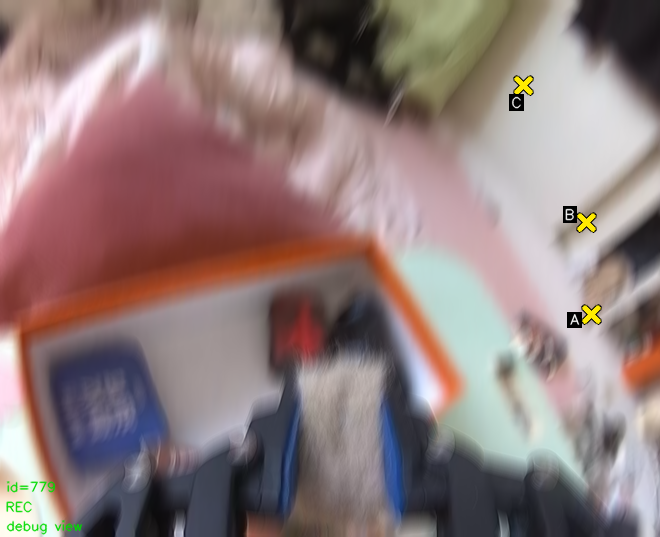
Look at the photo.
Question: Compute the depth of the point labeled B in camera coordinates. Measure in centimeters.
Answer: approximately 69.4 centimeters

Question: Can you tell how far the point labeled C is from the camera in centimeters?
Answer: approximately 75.3 centimeters

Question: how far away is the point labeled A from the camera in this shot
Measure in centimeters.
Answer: approximately 65.9 centimeters

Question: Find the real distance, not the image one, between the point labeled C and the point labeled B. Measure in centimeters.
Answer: approximately 40.6 centimeters

